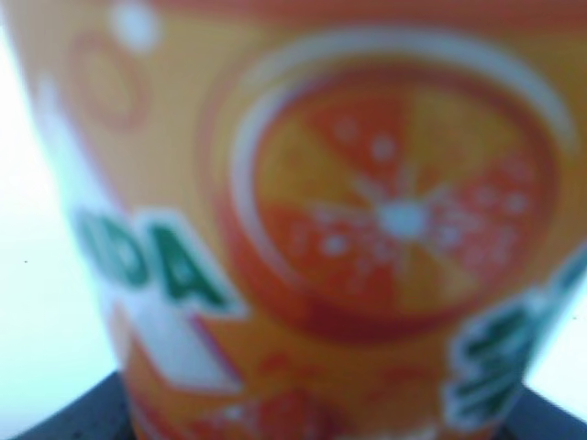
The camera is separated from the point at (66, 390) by 17.4 cm.
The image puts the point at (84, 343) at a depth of 19.1 cm.
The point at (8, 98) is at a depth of 35.0 cm.
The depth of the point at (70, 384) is 17.6 cm.
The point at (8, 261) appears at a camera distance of 22.5 cm.
